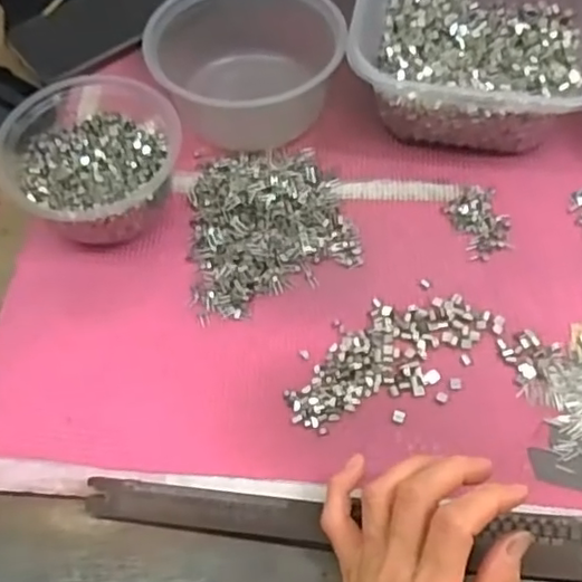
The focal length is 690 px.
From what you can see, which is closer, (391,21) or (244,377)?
(244,377)

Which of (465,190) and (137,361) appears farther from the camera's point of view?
(465,190)

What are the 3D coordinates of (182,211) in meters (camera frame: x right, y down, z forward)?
(-0.075, -0.055, 0.482)

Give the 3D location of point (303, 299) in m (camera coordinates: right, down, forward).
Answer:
(0.008, 0.006, 0.445)

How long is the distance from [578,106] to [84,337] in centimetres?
34.7

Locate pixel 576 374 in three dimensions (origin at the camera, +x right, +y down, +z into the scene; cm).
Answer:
(17.2, 5.1, 41.0)

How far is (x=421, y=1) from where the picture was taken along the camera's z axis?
53.8 centimetres

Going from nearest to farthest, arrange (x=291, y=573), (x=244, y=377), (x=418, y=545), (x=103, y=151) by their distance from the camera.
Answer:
1. (x=418, y=545)
2. (x=291, y=573)
3. (x=244, y=377)
4. (x=103, y=151)

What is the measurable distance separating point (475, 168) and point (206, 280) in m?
0.209

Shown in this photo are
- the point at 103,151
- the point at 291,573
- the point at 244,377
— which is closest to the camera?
the point at 291,573

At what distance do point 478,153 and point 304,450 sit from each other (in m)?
0.254

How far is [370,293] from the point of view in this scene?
448 mm

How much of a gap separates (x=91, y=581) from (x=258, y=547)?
9.4cm

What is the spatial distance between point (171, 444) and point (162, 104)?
0.715 ft

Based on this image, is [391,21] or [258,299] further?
[391,21]

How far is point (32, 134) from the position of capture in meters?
0.472

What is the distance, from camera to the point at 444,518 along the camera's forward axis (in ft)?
0.988

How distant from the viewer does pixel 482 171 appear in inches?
19.42

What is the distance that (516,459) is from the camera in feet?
1.275

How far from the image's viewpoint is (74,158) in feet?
1.570

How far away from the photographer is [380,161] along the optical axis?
0.503 meters

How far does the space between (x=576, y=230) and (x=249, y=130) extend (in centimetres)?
24.2

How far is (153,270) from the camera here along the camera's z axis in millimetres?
463
